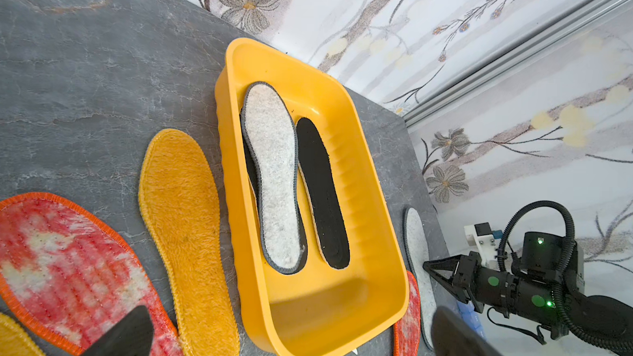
Prompt: You're looking through the wrist camera. How would you move to aim straight at the storage box located at (319, 323)?
Response: 31 millimeters to the right and 216 millimeters down

Prompt: camera to the storage box located at (319, 323) distance pls
Response: approximately 327 millimeters

